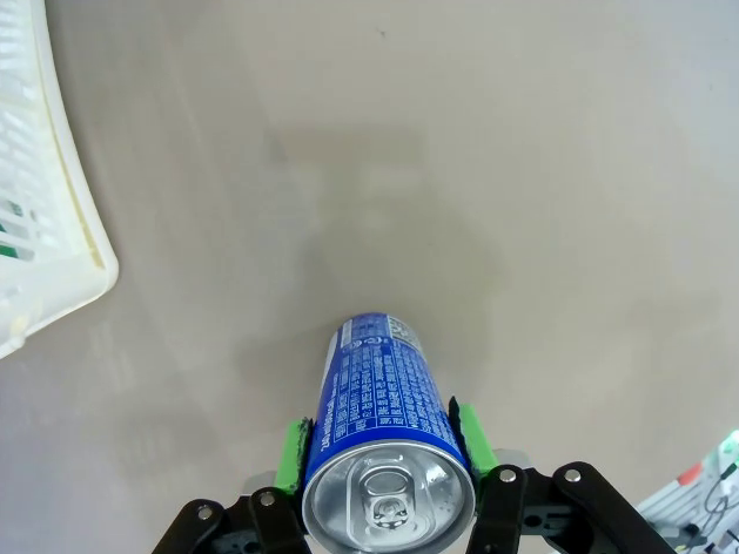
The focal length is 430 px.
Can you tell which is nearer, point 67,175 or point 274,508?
point 274,508

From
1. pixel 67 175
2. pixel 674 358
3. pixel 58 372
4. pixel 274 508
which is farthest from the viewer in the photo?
pixel 674 358

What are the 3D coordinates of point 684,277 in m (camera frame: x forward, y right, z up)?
(0.252, 0.229, 0.000)

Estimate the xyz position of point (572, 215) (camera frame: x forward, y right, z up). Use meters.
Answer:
(0.234, 0.122, 0.037)

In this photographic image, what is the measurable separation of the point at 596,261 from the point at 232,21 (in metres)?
0.256

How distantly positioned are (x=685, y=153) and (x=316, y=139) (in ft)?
0.824

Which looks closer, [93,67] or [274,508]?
[274,508]

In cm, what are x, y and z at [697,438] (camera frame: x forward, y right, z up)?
(28.7, 29.9, -14.6)

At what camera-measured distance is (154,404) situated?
0.233m

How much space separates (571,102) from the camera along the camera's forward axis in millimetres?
221

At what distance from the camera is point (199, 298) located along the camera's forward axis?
224 millimetres

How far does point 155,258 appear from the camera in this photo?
21.7 cm

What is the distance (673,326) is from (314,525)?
0.953 feet

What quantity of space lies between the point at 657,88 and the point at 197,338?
1.100 feet

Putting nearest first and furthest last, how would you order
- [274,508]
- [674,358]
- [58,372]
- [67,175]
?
[274,508] < [67,175] < [58,372] < [674,358]

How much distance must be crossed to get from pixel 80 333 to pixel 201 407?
90mm

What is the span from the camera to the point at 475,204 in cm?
22.8

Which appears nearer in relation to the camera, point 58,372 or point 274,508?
point 274,508

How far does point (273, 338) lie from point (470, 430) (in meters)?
0.143

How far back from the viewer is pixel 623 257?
243mm

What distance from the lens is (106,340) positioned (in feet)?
0.731

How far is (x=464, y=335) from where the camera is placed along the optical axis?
9.52 inches

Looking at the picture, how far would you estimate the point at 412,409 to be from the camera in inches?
4.48
